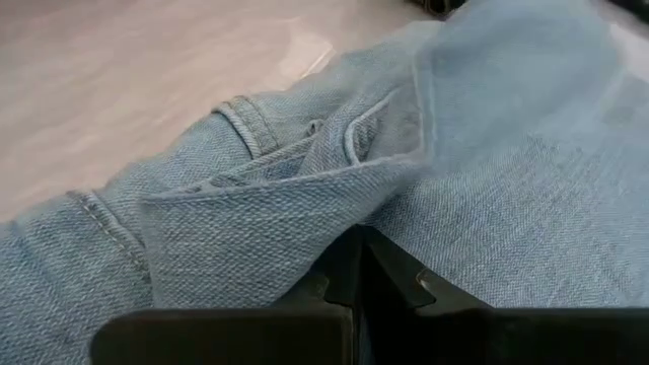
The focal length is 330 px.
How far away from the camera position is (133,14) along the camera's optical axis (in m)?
0.168

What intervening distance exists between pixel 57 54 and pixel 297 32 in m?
0.120

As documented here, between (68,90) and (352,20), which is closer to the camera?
(68,90)

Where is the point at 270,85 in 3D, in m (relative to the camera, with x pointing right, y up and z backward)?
(-0.029, 0.052, -0.170)

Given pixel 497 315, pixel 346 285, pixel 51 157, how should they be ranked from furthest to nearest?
pixel 51 157 → pixel 346 285 → pixel 497 315

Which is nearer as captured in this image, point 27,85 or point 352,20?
point 27,85

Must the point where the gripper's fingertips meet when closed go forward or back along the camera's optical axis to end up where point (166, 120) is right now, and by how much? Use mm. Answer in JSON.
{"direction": "forward", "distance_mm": 34}

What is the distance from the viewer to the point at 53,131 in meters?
0.126

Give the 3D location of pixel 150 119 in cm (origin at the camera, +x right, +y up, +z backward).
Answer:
(-7.6, 2.9, -14.1)

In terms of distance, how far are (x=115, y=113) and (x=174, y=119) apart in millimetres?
24

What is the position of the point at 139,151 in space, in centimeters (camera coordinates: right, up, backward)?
(-7.6, 1.4, -13.2)

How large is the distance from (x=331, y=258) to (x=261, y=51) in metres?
0.141

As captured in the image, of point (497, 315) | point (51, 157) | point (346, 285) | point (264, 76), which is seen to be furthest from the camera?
point (264, 76)

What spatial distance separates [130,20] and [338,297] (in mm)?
179

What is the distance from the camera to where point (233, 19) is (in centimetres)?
18.7

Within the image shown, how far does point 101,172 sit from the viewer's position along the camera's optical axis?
12.4 cm

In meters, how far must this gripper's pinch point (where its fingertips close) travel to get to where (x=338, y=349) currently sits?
0.074

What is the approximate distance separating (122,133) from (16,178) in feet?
0.122

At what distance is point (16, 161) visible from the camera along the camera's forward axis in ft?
0.383

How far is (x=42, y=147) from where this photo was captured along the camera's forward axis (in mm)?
122

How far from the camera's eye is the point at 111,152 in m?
0.129

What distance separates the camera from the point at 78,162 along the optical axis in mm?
123

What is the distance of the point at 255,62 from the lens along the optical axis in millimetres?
175

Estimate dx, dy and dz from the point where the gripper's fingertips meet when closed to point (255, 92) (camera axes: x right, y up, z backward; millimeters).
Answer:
(-46, 65, -55)

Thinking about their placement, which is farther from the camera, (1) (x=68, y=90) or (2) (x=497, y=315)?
(1) (x=68, y=90)

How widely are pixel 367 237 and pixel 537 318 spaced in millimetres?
61
